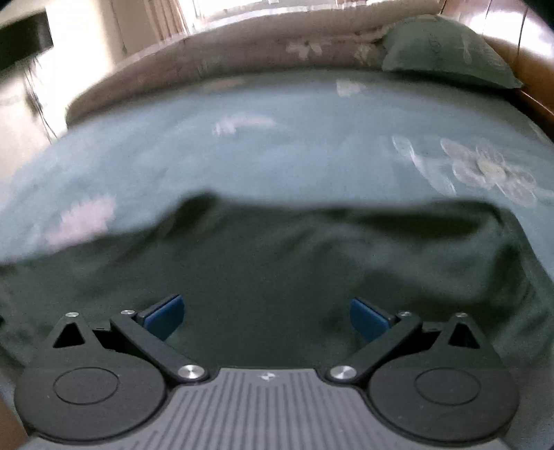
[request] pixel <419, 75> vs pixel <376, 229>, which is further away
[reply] pixel <419, 75>
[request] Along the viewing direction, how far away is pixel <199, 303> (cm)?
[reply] 17.9
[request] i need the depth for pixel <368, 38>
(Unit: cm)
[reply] 57.8
